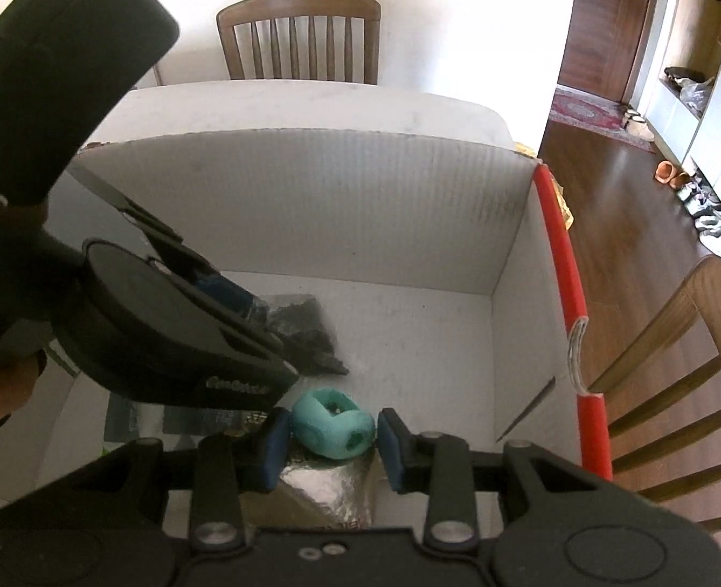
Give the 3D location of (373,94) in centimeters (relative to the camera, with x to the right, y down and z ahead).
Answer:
(1.8, -24.2, 44.7)

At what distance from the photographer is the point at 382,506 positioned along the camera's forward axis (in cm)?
17.8

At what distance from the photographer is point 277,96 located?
1.477ft

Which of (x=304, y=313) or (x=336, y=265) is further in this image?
(x=336, y=265)

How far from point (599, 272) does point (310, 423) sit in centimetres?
149.6

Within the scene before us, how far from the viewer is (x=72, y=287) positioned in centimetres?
6.7

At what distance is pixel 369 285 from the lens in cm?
26.1

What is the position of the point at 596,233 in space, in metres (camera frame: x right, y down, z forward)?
(0.970, -0.259, 1.434)

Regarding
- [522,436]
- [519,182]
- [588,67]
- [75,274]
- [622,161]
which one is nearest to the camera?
[75,274]

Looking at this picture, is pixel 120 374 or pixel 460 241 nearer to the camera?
pixel 120 374

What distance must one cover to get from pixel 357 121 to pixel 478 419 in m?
0.33

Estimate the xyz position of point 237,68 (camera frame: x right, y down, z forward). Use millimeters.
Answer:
(-344, -662, 1002)

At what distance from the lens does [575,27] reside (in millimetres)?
1903

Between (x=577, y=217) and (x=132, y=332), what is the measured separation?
1.75m

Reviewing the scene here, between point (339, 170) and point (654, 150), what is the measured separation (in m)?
2.67

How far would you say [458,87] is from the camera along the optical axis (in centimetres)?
107.1

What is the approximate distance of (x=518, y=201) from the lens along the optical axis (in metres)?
0.19

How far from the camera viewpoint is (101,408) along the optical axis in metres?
0.20

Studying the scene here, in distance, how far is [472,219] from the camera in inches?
8.31

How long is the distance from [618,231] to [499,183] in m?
1.65

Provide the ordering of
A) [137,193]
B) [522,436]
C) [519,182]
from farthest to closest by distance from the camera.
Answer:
1. [137,193]
2. [519,182]
3. [522,436]

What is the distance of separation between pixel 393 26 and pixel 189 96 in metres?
0.76

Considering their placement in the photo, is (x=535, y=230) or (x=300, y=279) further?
(x=300, y=279)
